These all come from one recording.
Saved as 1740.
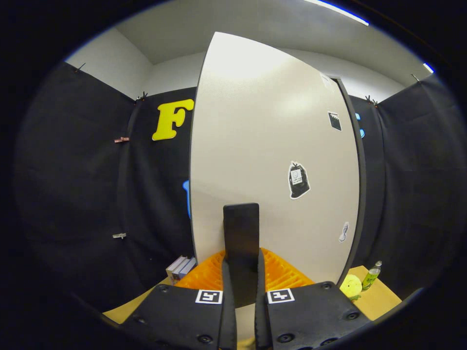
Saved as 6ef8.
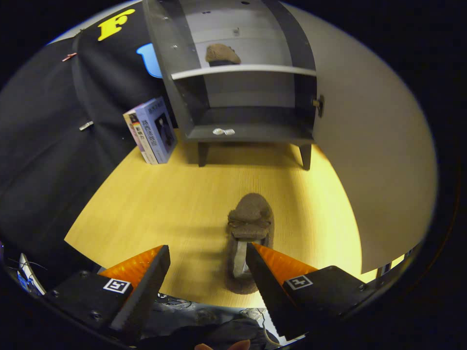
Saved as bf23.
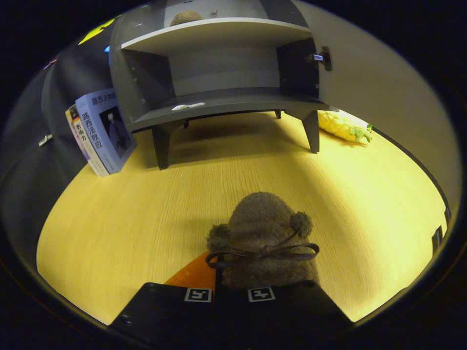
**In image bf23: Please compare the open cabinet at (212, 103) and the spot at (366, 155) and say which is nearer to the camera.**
The open cabinet at (212, 103).

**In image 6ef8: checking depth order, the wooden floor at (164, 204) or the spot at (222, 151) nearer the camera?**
The wooden floor at (164, 204).

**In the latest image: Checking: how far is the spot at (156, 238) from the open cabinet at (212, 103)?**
25.1 cm.

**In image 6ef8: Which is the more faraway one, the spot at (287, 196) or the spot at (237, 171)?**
The spot at (237, 171).

